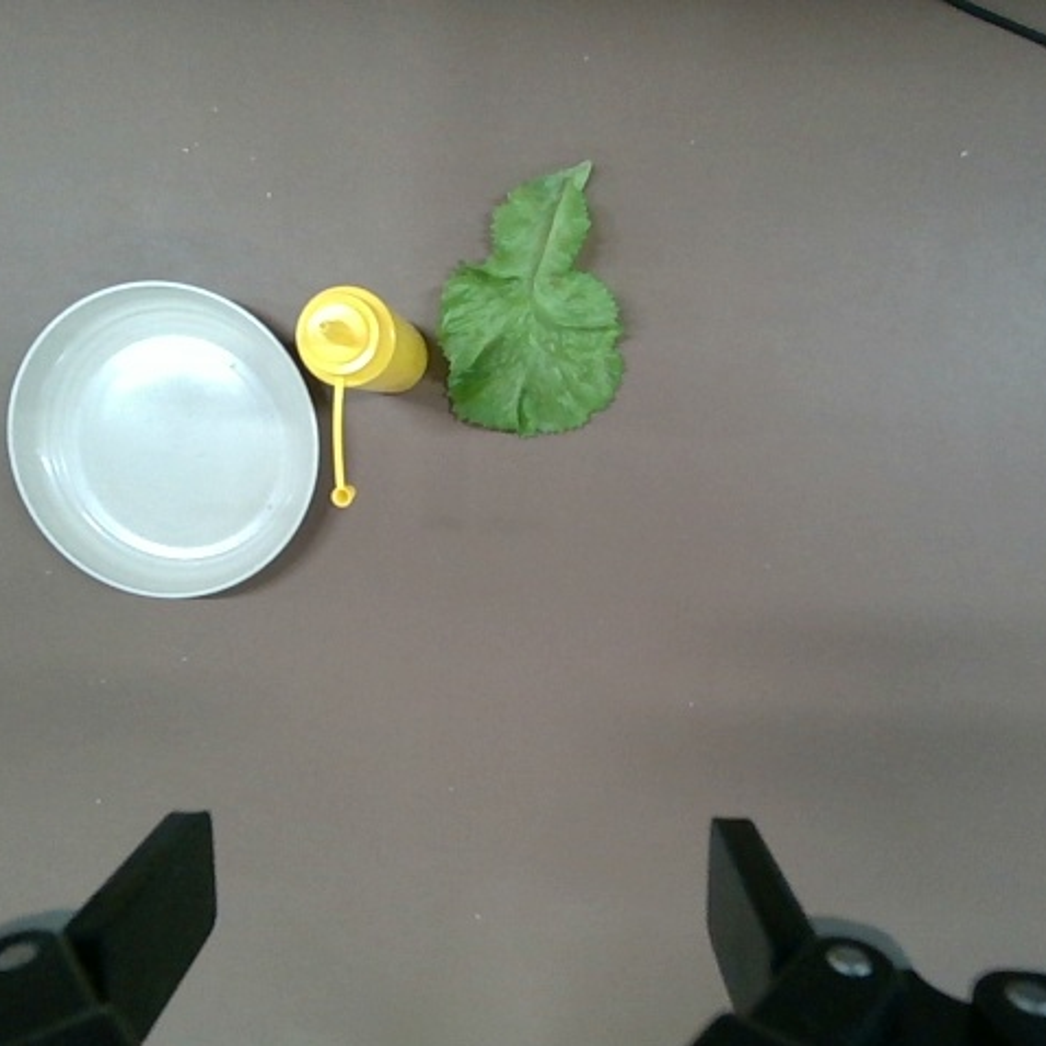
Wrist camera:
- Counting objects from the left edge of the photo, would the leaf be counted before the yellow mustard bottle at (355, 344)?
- No.
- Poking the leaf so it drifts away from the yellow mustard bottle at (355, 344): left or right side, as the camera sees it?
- Left.
